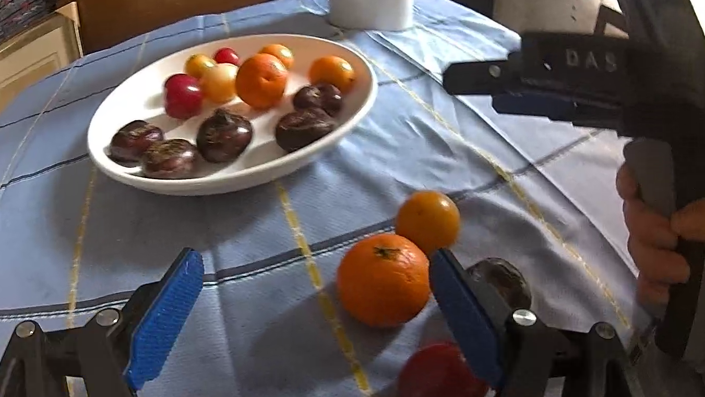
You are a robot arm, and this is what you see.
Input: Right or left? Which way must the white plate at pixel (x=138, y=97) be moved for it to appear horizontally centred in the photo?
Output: right
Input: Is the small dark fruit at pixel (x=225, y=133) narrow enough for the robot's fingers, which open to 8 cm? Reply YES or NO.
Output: YES.
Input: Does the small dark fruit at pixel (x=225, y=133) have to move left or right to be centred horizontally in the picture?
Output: right
